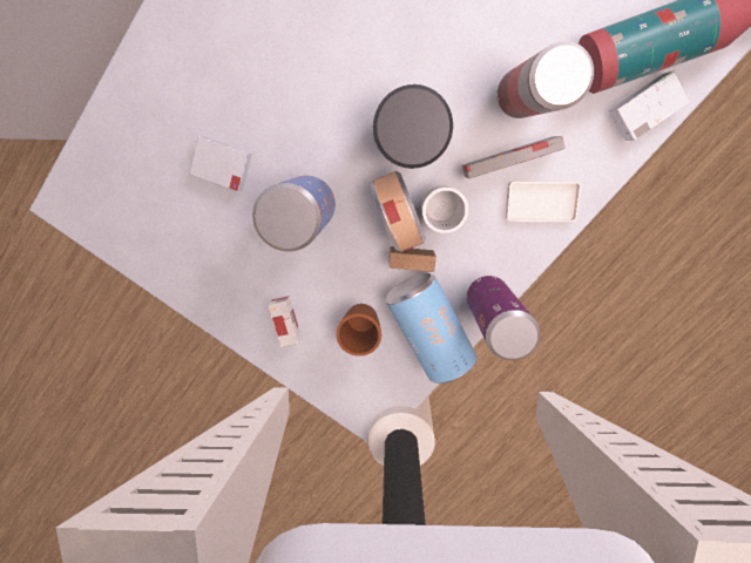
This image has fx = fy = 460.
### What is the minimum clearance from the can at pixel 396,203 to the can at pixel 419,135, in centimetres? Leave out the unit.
0.8

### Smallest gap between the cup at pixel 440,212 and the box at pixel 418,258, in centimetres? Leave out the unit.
3.3

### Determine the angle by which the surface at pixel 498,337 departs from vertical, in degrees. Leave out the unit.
89

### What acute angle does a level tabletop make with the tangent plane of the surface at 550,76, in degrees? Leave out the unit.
0

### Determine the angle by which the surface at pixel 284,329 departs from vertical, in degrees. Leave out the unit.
90

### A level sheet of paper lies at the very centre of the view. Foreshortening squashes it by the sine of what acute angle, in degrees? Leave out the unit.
73

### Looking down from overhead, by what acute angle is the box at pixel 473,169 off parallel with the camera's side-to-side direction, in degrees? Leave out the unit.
18

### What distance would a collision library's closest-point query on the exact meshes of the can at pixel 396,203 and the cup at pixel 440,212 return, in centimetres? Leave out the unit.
0.6

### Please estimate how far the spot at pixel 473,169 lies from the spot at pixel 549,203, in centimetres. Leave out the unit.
11.0

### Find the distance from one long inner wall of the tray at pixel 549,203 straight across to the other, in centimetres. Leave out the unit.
4.2

